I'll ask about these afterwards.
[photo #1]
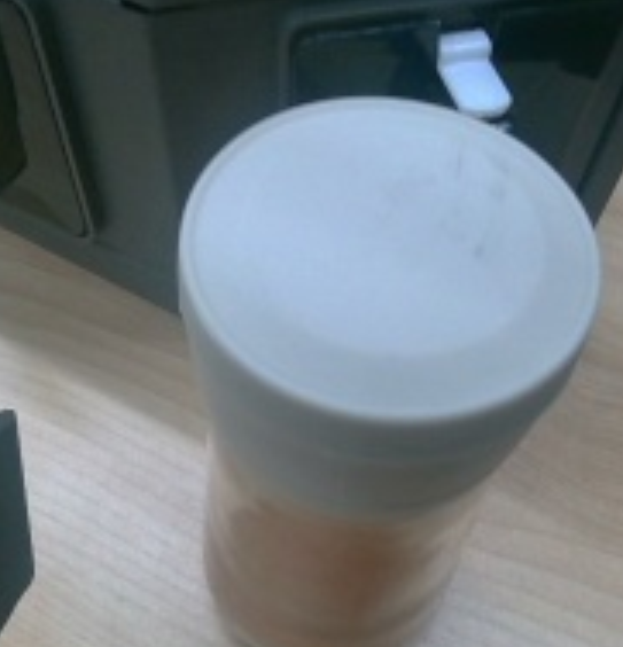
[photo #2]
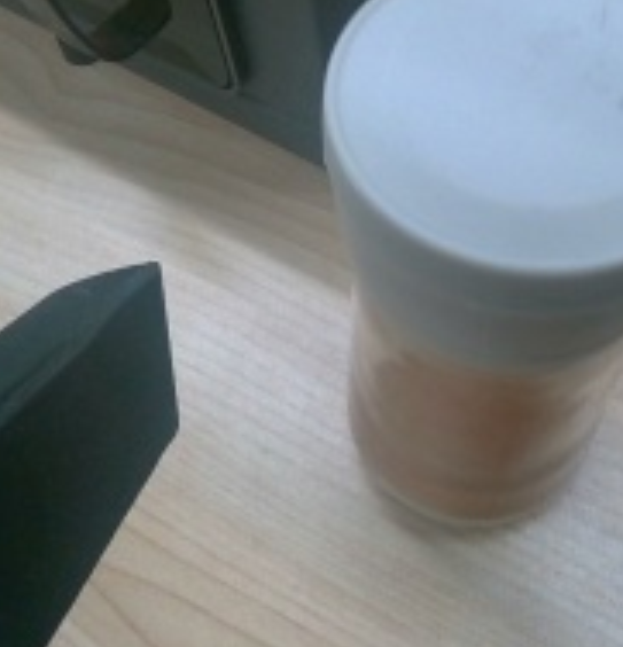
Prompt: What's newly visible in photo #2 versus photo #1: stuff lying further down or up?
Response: down

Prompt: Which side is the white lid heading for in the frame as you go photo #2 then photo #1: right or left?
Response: left

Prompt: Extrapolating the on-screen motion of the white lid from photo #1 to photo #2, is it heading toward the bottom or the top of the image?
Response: the top

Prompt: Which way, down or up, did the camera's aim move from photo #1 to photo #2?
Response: down

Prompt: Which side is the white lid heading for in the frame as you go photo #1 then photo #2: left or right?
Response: right

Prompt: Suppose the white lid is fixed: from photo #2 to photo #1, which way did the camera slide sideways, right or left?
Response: right

